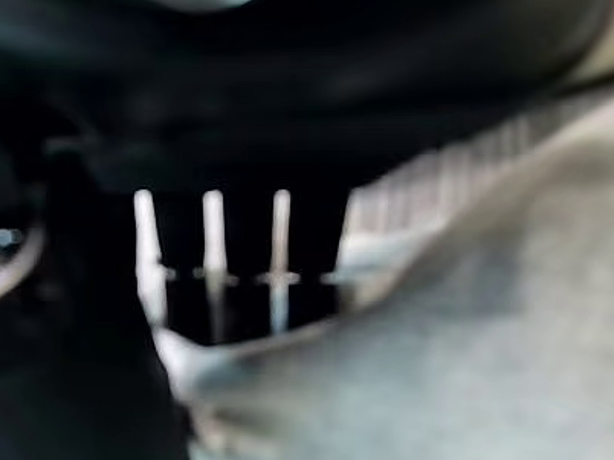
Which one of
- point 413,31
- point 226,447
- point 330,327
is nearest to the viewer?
point 413,31

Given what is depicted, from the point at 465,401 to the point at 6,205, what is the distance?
0.304 ft

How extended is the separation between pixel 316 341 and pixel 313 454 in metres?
0.026

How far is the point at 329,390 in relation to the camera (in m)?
0.097

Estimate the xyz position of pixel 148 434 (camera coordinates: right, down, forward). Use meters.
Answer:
(-0.025, 0.033, 0.067)

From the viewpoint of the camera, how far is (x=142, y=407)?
0.066 metres

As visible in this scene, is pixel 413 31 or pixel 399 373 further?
pixel 399 373

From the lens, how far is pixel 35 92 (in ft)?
0.167

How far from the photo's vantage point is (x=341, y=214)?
10.9cm

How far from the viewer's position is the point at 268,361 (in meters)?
0.110

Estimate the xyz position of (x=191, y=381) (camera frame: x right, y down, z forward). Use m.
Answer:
(-0.028, 0.037, 0.106)

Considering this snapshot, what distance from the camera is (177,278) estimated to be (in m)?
0.113

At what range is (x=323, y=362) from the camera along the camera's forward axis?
0.099m

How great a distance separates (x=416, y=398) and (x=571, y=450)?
0.097 ft

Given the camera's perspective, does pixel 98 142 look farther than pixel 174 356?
No

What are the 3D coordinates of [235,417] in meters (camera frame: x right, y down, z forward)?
(-0.015, 0.040, 0.092)

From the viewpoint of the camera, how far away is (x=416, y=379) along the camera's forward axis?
0.101 m

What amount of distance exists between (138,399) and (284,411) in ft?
0.125

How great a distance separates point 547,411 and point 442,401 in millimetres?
20

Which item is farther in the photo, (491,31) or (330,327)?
(330,327)

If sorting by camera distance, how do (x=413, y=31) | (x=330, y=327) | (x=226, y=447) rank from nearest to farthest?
1. (x=413, y=31)
2. (x=226, y=447)
3. (x=330, y=327)

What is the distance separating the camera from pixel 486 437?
0.315 ft
